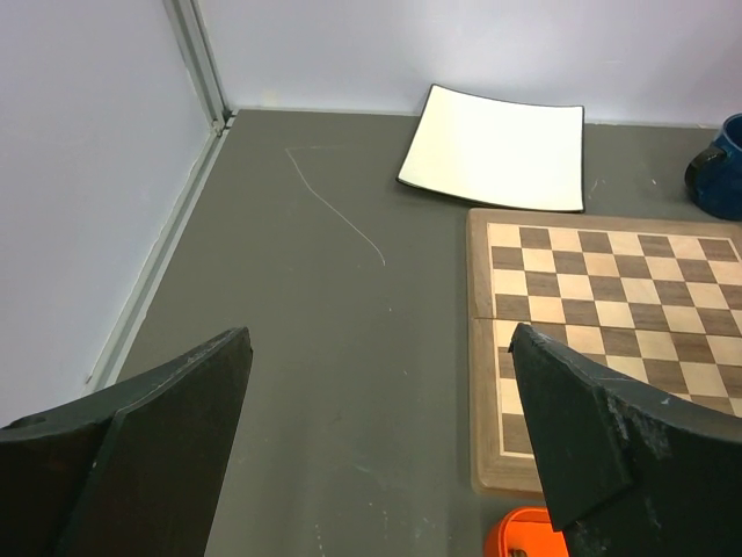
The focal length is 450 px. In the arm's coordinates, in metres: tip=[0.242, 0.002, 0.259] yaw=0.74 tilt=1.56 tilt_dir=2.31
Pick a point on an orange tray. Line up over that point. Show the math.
Orange tray: pixel (524, 528)
Spot straight below the gripper: (384, 511)
Offset right in the image ≈ 0.102 m
Offset up in the image ≈ -0.013 m
Image right, in the arm's axes = (cos(yaw), sin(yaw)) = (cos(0.74), sin(0.74)) = (0.738, 0.674)
Image up, in the arm's axes = (-sin(yaw), cos(yaw)) = (-0.674, 0.738)
Move = offset right × image right + offset up × image up = 0.102 × (0.738, 0.674) + (-0.013) × (-0.674, 0.738) = (0.084, 0.059) m
Target = tip + move = (0.242, 0.002) + (0.084, 0.059) = (0.326, 0.061) m
Distance to move = √(0.084² + 0.059²) = 0.103 m
Lined up already (within 0.02 m)? 0.103 ≥ 0.02, so no
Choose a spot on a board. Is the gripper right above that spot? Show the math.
Board: pixel (640, 295)
Spot straight below the gripper: (384, 511)
Offset right in the image ≈ 0.242 m
Offset up in the image ≈ 0.177 m
Image right, in the arm's axes = (cos(yaw), sin(yaw)) = (cos(0.74), sin(0.74)) = (0.738, 0.674)
Image up, in the arm's axes = (-sin(yaw), cos(yaw)) = (-0.674, 0.738)
Move = offset right × image right + offset up × image up = 0.242 × (0.738, 0.674) + 0.177 × (-0.674, 0.738) = (0.059, 0.294) m
Target = tip + move = (0.242, 0.002) + (0.059, 0.294) = (0.301, 0.296) m
Distance to move = √(0.059² + 0.294²) = 0.300 m
Lined up (within 0.02 m)? 0.300 ≥ 0.02, so no
